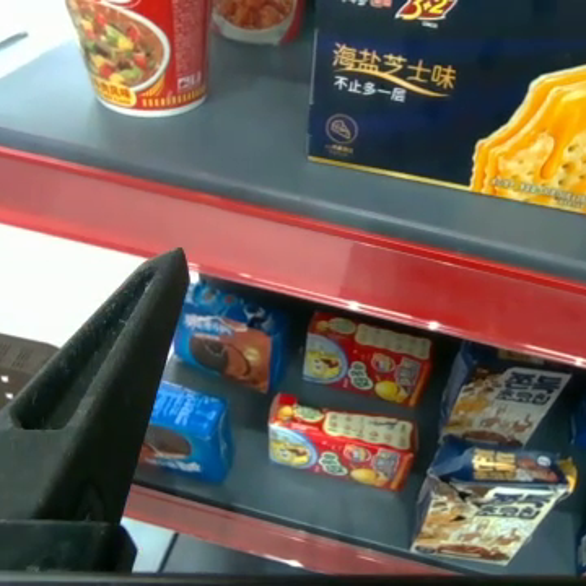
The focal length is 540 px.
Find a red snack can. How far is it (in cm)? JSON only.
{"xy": [140, 34], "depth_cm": 25.6}
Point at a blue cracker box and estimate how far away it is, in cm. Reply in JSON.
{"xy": [186, 446], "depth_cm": 49.8}
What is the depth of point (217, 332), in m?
0.579
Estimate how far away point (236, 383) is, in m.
0.602
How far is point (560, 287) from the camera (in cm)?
24.5
